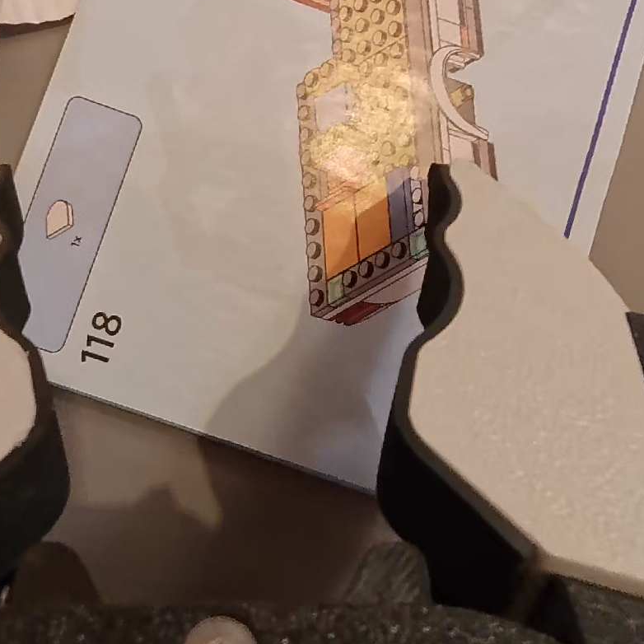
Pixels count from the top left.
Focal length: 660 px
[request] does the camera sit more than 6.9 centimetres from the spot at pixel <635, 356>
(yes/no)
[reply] yes
